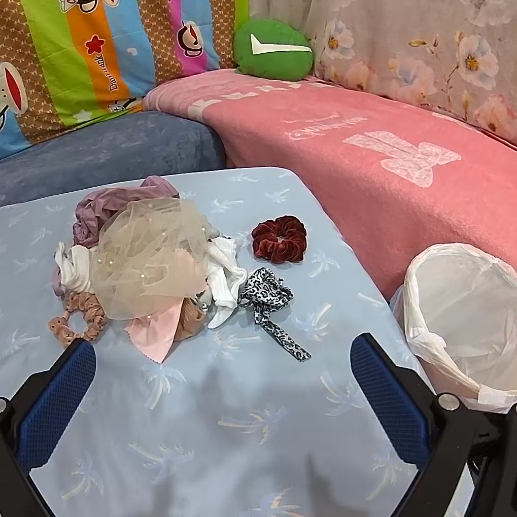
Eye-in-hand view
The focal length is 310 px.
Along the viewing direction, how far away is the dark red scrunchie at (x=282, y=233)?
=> Approx. 42.7cm
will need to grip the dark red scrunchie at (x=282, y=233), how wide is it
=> Approx. 7.1cm
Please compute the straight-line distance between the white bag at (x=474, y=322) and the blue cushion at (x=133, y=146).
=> Approx. 88.2cm
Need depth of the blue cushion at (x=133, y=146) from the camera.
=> Approx. 80.0cm
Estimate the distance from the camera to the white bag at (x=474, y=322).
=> Approx. 38.5cm
